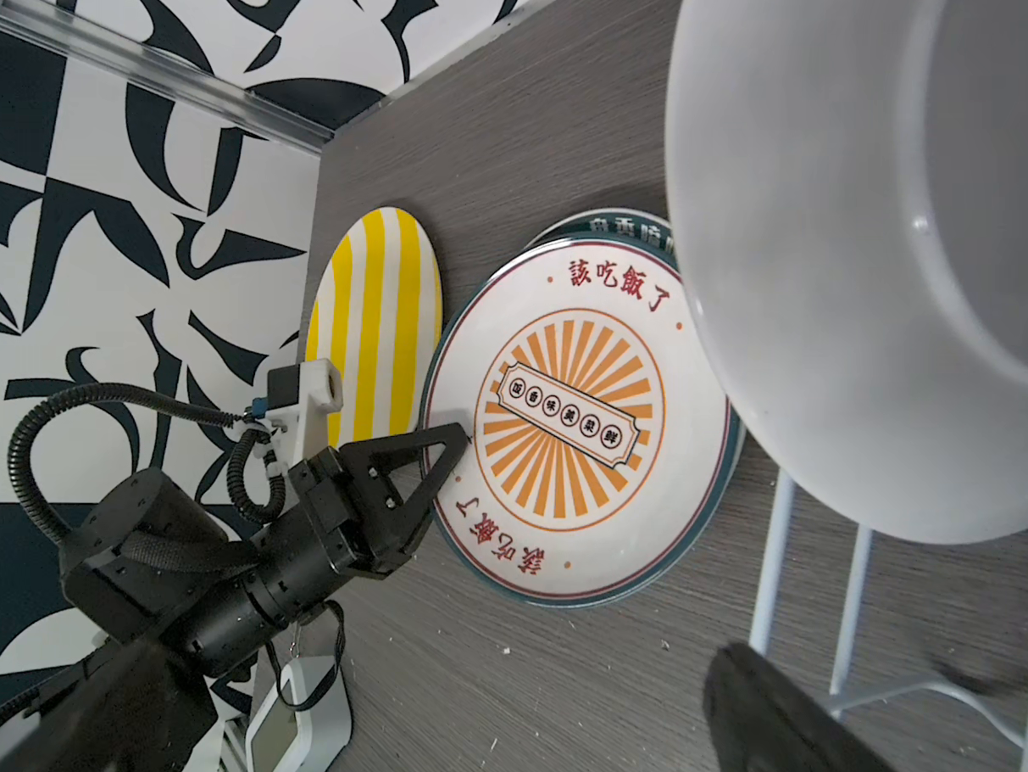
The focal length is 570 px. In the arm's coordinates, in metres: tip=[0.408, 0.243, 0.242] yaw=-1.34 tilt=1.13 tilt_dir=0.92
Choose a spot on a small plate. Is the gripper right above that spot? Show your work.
Small plate: pixel (580, 493)
Where the gripper would land: (920, 602)
Offset right in the picture ≈ -0.145 m
Offset up in the picture ≈ 0.044 m
Picture right, in the arm's axes = (cos(yaw), sin(yaw)) = (cos(-1.34), sin(-1.34)) = (0.229, -0.973)
Picture up, in the arm's axes = (-sin(yaw), cos(yaw)) = (0.973, 0.229)
Move = offset right × picture right + offset up × picture up = -0.145 × (0.229, -0.973) + 0.044 × (0.973, 0.229) = (0.010, 0.151) m
Target = tip + move = (0.408, 0.243) + (0.010, 0.151) = (0.418, 0.394) m
Distance to move = √(0.010² + 0.151²) = 0.151 m
Lined up (within 0.02 m)? 0.151 ≥ 0.02, so no
